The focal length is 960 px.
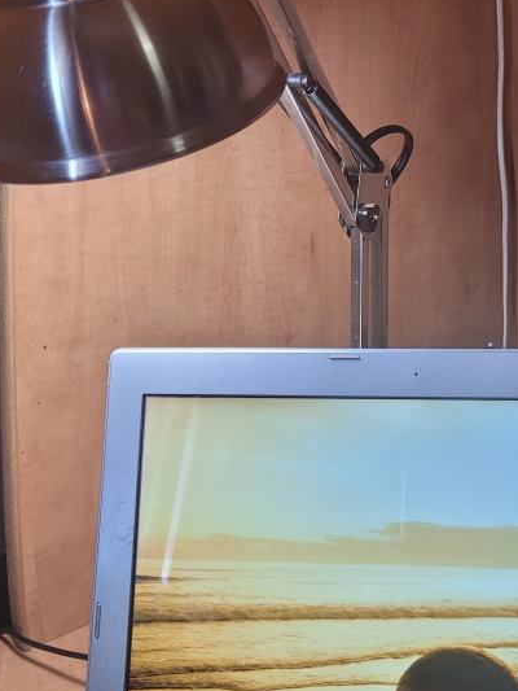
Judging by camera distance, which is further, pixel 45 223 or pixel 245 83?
pixel 45 223

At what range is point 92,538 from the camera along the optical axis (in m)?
0.93

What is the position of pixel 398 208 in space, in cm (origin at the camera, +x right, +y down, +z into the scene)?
(15, -15, 101)

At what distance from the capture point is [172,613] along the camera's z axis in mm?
568

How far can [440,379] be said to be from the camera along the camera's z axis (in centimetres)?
54

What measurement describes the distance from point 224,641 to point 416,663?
107 mm

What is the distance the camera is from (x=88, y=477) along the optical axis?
914 millimetres

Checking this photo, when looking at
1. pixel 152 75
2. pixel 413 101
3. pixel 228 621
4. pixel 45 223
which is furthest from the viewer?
pixel 413 101

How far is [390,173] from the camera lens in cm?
69

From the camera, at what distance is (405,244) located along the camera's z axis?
3.36ft

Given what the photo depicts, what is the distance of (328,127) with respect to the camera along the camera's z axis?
66 cm

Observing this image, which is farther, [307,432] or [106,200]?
[106,200]

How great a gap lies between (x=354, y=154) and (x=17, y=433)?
0.41 m

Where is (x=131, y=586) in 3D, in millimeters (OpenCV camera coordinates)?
(-73, 137, 574)

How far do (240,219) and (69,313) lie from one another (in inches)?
7.2

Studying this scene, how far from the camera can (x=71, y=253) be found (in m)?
0.84

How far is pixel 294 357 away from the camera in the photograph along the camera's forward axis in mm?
556

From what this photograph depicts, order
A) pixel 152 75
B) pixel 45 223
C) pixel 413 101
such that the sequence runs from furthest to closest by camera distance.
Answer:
pixel 413 101
pixel 45 223
pixel 152 75

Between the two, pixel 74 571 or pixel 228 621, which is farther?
pixel 74 571

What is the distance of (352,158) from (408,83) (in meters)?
0.34

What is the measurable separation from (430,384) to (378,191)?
0.64 ft

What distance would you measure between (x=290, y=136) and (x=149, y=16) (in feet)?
1.75

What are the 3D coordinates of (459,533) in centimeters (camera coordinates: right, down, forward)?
(11, 10, 53)
